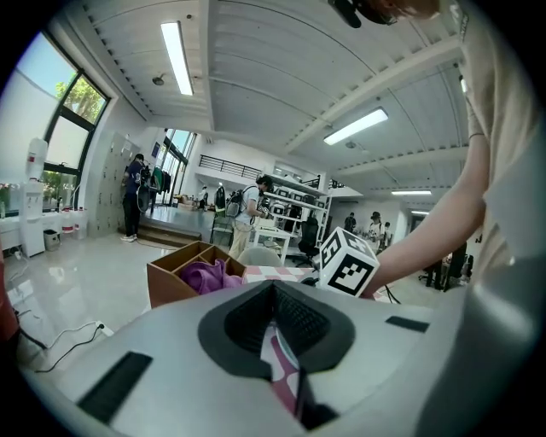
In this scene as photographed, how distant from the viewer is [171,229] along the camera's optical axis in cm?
248.1

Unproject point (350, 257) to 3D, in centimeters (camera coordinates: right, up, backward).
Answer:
(10.3, -5.2, -15.1)

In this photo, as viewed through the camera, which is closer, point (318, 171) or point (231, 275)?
point (231, 275)

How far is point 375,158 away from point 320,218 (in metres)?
2.206

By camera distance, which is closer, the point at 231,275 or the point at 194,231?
the point at 231,275

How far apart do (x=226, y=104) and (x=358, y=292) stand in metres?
3.100

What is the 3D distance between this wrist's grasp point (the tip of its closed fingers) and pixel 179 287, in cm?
17.7

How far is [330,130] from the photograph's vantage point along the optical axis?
2.158 meters

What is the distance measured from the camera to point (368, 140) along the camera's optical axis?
6.661 feet

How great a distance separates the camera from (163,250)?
185.9 cm

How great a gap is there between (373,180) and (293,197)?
3037mm

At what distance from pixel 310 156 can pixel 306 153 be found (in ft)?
0.654

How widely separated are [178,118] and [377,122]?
4.110 metres

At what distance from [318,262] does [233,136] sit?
353.2 cm

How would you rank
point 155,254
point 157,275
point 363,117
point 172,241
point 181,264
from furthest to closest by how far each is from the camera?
point 172,241
point 155,254
point 363,117
point 181,264
point 157,275

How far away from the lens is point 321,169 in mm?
3730

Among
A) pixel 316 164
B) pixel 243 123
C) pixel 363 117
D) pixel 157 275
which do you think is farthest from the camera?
pixel 316 164

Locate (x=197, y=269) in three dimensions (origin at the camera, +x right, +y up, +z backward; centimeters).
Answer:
(-12.7, -8.8, -19.4)

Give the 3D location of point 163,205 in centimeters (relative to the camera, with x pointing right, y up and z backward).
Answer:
(-477.8, 56.0, -467.5)

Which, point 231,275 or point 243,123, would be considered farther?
point 243,123

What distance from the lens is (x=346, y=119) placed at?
5.646 feet

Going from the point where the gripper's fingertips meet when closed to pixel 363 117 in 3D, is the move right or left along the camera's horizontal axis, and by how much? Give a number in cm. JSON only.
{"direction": "right", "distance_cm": 120.4}

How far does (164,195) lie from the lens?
4612 millimetres

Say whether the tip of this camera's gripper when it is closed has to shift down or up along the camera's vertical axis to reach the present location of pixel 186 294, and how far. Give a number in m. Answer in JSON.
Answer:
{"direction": "down", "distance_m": 0.071}

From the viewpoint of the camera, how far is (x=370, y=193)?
4.315 m

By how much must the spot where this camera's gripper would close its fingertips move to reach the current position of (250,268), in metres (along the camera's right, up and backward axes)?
(-0.098, -0.157, -0.401)

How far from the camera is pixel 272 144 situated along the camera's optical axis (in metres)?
3.154
